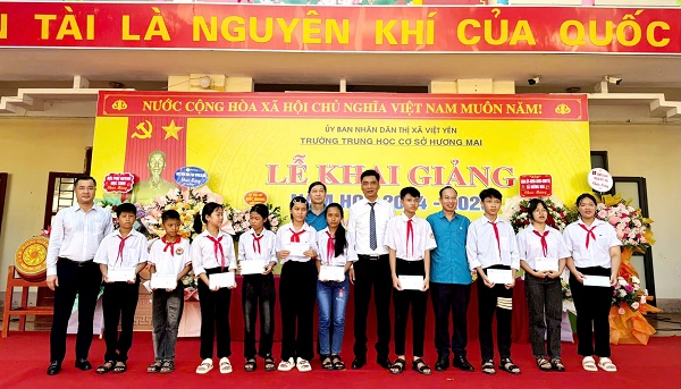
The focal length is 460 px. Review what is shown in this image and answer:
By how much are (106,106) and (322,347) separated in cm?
392

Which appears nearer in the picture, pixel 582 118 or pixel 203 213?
pixel 203 213

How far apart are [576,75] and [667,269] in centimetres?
307

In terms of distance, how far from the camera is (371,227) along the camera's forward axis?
332 centimetres

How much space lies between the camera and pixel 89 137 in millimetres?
6449

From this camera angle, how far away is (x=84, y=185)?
3.24 meters

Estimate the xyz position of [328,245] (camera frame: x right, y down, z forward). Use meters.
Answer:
(-0.09, 0.37, 3.29)

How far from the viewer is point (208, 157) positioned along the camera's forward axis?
5262mm

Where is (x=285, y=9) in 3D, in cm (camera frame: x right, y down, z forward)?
(-58, -196, 485)

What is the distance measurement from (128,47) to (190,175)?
147 cm

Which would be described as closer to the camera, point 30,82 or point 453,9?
point 453,9

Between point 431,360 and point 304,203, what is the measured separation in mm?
1602

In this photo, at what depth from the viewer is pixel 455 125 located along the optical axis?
208 inches

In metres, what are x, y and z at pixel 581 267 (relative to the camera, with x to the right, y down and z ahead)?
(1.76, 0.53, 3.34)

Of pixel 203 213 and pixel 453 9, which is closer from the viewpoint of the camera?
pixel 203 213

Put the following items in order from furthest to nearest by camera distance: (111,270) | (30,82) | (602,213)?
(30,82) > (602,213) > (111,270)

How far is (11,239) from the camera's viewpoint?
6.34 meters

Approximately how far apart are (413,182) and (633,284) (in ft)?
7.75

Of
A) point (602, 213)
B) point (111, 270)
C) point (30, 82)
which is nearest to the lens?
point (111, 270)

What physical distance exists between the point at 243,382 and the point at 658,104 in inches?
220

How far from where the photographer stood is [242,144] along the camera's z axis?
5273mm

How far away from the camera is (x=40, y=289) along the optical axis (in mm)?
6102

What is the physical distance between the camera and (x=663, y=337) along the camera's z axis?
15.1 ft
